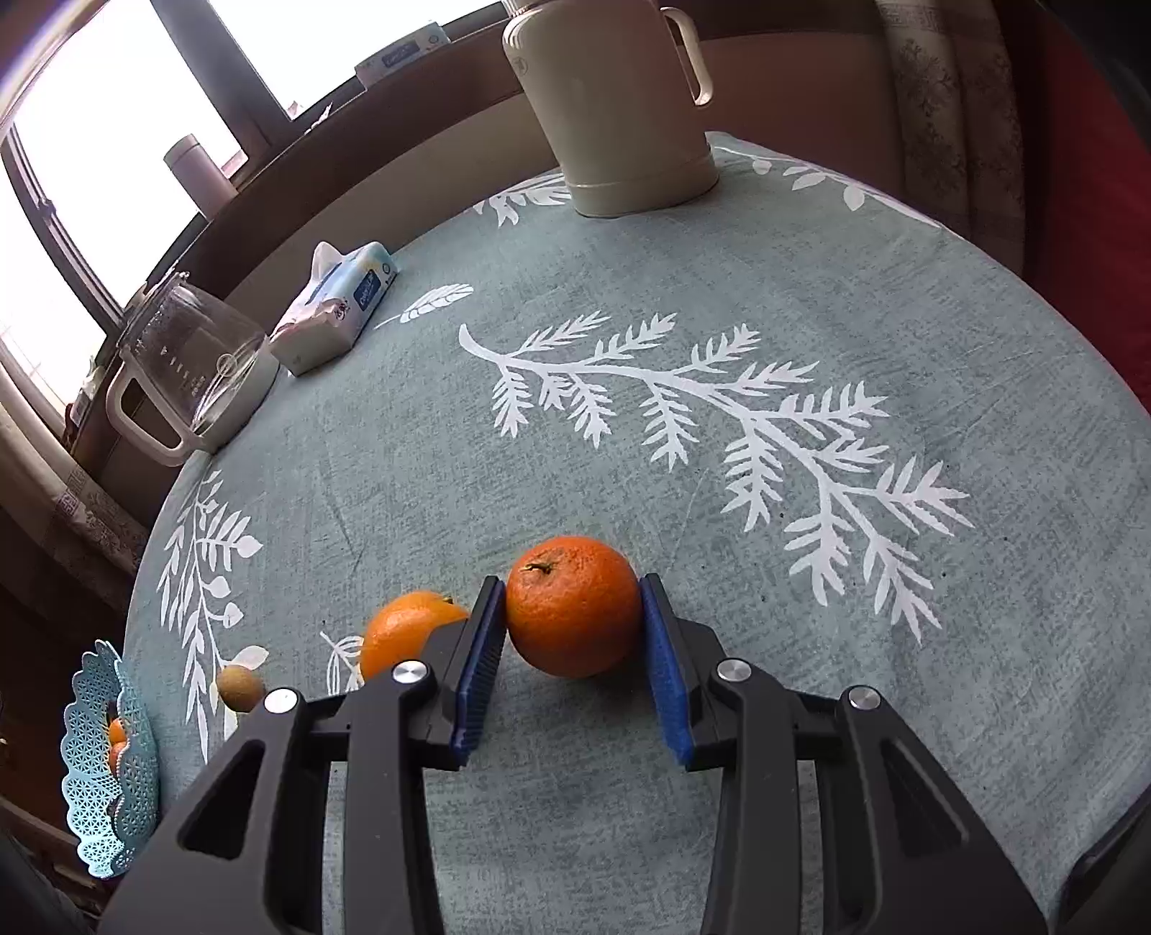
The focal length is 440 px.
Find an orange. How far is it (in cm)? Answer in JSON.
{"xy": [573, 592], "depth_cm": 10.5}
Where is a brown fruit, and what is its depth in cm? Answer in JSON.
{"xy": [242, 690], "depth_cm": 15.2}
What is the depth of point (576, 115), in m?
0.235
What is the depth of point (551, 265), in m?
0.267
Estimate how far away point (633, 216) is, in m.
0.276
